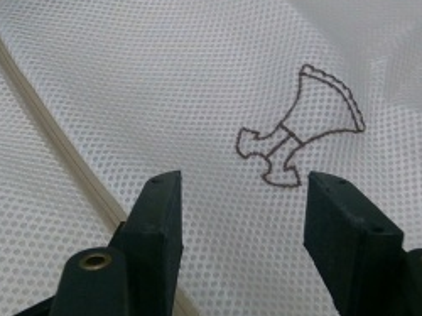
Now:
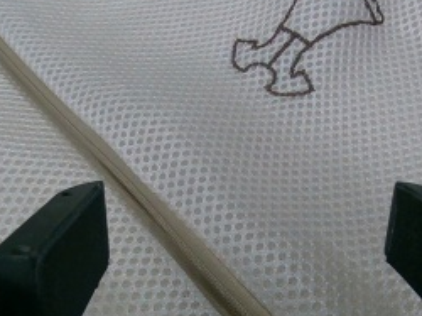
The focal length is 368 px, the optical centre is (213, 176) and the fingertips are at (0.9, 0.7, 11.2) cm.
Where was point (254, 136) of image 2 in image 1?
[247, 220]
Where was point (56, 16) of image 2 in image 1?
[89, 83]
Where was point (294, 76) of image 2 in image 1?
[286, 170]
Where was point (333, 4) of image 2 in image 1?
[325, 113]
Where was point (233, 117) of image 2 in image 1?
[232, 201]
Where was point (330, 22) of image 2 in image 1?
[321, 128]
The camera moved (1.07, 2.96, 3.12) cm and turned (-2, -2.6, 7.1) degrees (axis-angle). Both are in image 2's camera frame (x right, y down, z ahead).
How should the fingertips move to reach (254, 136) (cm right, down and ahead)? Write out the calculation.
In image 1: (247, 220)
Lens distortion: small
With the camera's turn undone = (247, 220) rotated by (2, 2.6, -7.1) degrees = (268, 202)
Parallax in y = 202 − 136 = 66 px
Pixels from centre = 202 − 176 = 26 px
Depth = (focal length × move down − pixels from centre × move ahead) / parallax = (368 × 2.96 − 26 × 3.12) / 66 = (1089.28 − 81.12) / 66 = 1008.16 / 66 = 15.3 cm
Right of the camera = (x − centre x) × depth / focal length = (254 − 213) × 15.3 / 368 = 1.7 cm
Down from the camera = (y − centre y) × depth / focal length = (136 − 176) × 15.3 / 368 = -1.7 cm
Offset = (right, down, depth) − fingertips = (1.7, -1.7, 15.3) − (0.9, 0.7, 11.2) = (0.8, -2.4, 4.1) cm
Would closing now pinch that exact spot? no
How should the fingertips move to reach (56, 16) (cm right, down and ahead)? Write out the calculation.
In image 1: (89, 83)
Lens distortion: small
With the camera's turn undone = (89, 83) rotated by (2, 2.6, -7.1) degrees = (95, 86)
Parallax in y = 86 − 16 = 70 px
Pixels from centre = 86 − 176 = -90 px
Depth = (focal length × move down − pixels from centre × move ahead) / parallax = (368 × 2.96 − (-90) × 3.12) / 70 = (1089.28 − (-280.8)) / 70 = 1370.08 / 70 = 19.6 cm
Right of the camera = (x − centre x) × depth / focal length = (56 − 213) × 19.6 / 368 = -8.4 cm
Down from the camera = (y − centre y) × depth / focal length = (16 − 176) × 19.6 / 368 = -8.5 cm
Offset = (right, down, depth) − fingertips = (-8.4, -8.5, 19.6) − (0.9, 0.7, 11.2) = (-9.3, -9.2, 8.4) cm
Would closing now pinch that exact spot? no
